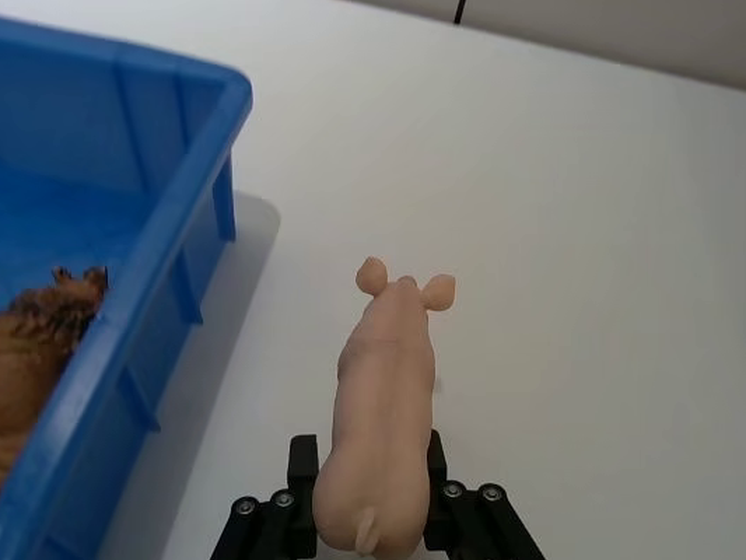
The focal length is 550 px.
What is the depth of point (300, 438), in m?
0.167
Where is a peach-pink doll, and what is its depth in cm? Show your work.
Location: (379, 409)
Opposite edges: (360, 555), (413, 277)
Span in the image = sqrt((413 - 360)^2 + (555 - 277)^2) = 283 px
Real span ≈ 8.3 cm
Depth = focal length * real span / span in the image = 550 * 8.3 / 283 = 16.1 cm
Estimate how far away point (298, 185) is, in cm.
28.2
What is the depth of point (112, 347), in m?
0.137
